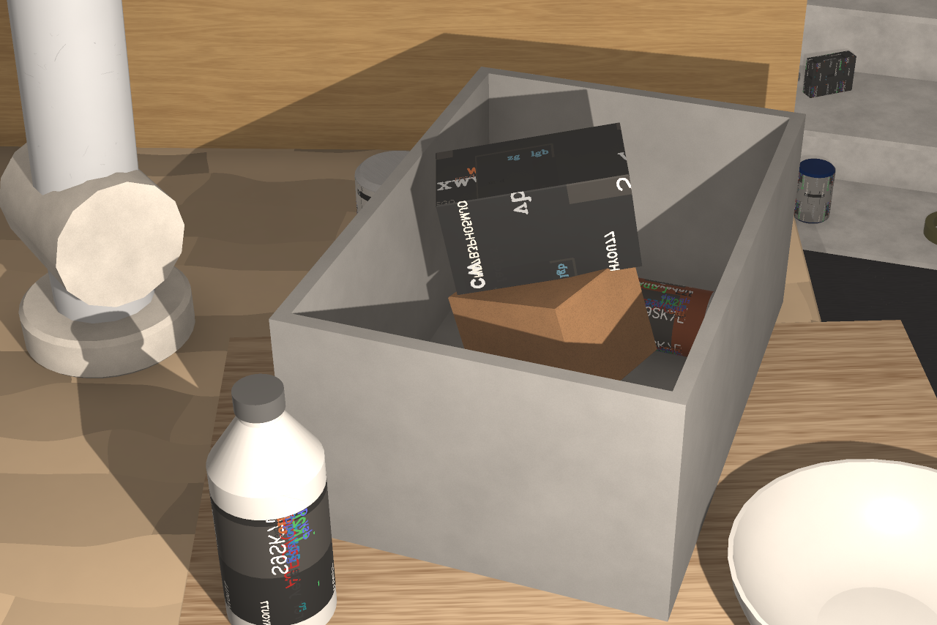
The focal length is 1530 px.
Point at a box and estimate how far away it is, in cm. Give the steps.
Pixel: (536, 208)
Opposite edges: (440, 225), (632, 194)
Apparent size = sqrt((632 - 440)**2 + (225 - 194)**2) = 194 px
Actual size ~ 13.1 cm
Depth = focal length * actual size / apparent size = 1530 * 13.1 / 194 = 103.3 cm
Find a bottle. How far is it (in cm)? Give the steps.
Pixel: (271, 512)
Opposite edges: (211, 506), (327, 496)
Apparent size = sqrt((327 - 211)**2 + (506 - 496)**2) = 116 px
Actual size ~ 6.8 cm
Depth = focal length * actual size / apparent size = 1530 * 6.8 / 116 = 89.7 cm
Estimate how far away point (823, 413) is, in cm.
112.8
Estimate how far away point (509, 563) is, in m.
0.98
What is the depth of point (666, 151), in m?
1.20
